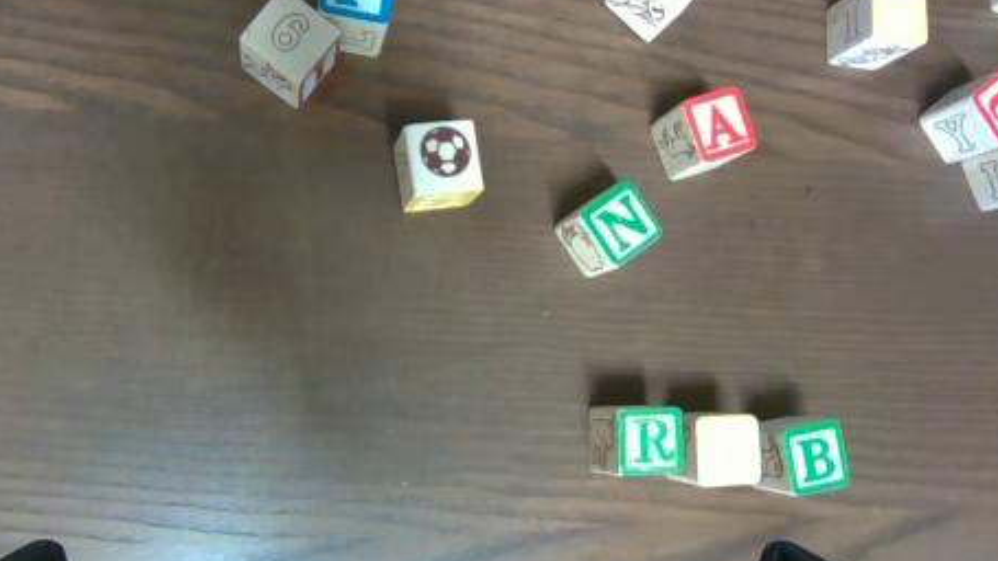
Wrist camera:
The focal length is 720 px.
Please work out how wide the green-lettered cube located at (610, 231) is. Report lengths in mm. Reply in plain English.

Side to side, the width of the green-lettered cube located at (610, 231) is about 39 millimetres.

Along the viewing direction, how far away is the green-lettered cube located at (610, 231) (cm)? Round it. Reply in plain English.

The range from the camera to the green-lettered cube located at (610, 231) is 30 centimetres.

